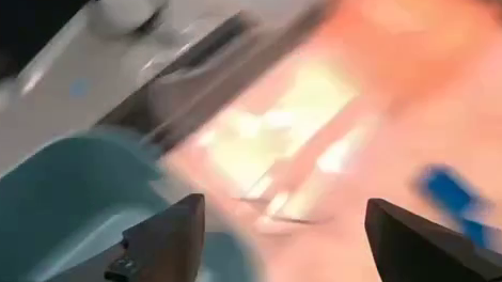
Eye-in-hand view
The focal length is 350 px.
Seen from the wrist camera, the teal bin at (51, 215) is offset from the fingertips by 0.181 metres left.
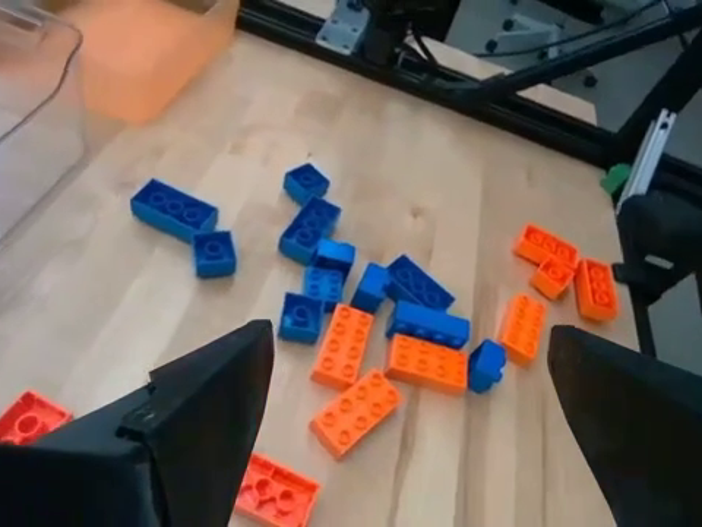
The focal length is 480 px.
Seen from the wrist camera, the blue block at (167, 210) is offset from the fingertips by 0.180 metres left.
